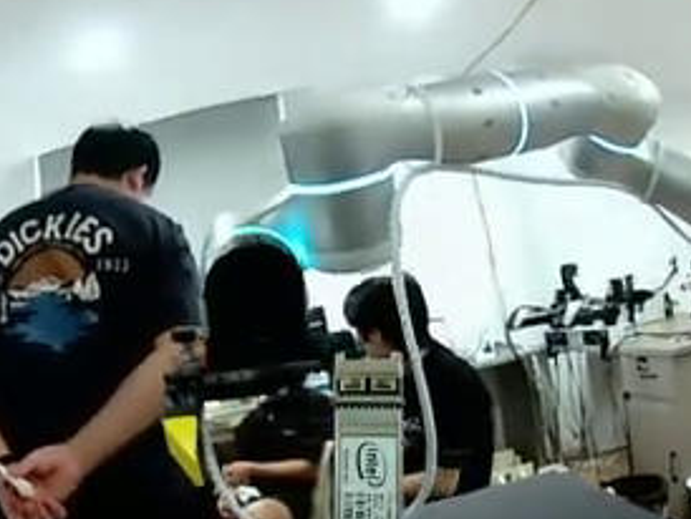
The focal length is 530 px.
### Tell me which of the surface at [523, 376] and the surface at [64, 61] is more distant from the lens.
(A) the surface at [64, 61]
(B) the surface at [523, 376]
(B)

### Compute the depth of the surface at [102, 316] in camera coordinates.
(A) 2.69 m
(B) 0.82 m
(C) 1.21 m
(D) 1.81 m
(B)

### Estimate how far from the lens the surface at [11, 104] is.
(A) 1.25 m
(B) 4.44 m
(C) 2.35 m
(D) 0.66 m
(C)

